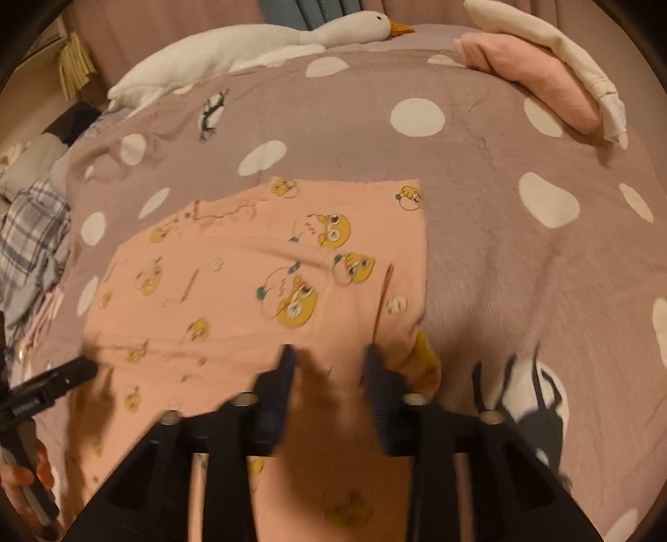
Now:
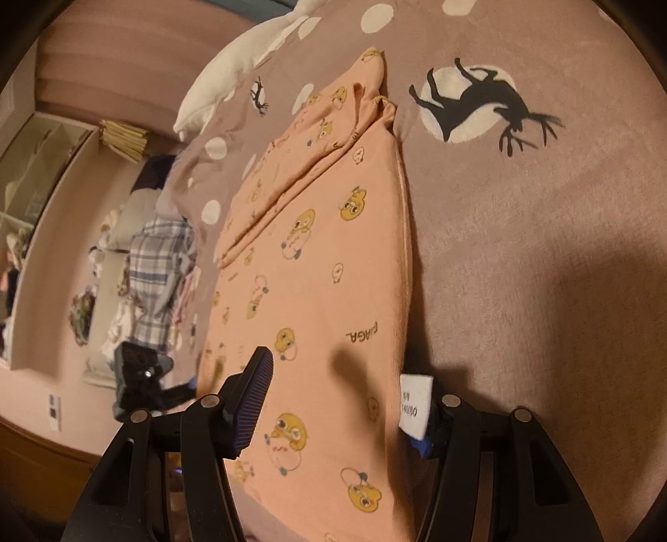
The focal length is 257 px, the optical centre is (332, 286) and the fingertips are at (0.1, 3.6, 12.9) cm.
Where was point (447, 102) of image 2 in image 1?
[504, 419]
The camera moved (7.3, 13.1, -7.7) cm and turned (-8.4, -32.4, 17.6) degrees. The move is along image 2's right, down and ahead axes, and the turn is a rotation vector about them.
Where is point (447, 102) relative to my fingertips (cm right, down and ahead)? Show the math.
Same point in image 1: (504, 419)
Lens distortion: too large to triangulate
Estimated depth ≈ 11.3 cm
Right of the camera ≈ 6.8 cm
Down from the camera ≈ -11.0 cm
From the fingertips = (right, down, depth) - fingertips = (6.8, -11.0, 11.3) - (0.1, 3.6, 12.9) = (6.7, -14.6, -1.6) cm
Would the fingertips close on that exact spot? no
